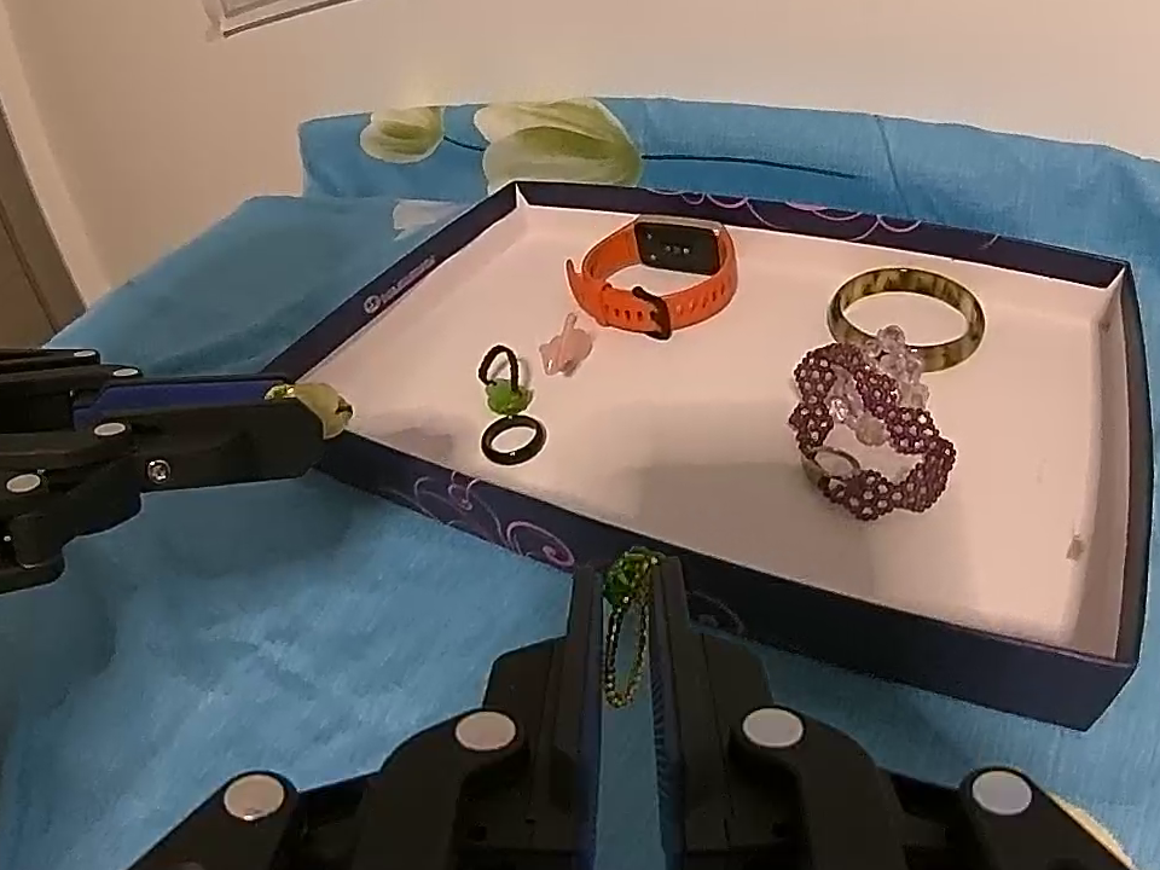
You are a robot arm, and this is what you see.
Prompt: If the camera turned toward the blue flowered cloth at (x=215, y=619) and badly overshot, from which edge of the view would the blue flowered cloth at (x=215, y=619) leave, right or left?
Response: right

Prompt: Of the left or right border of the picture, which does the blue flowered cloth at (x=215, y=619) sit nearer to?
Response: left

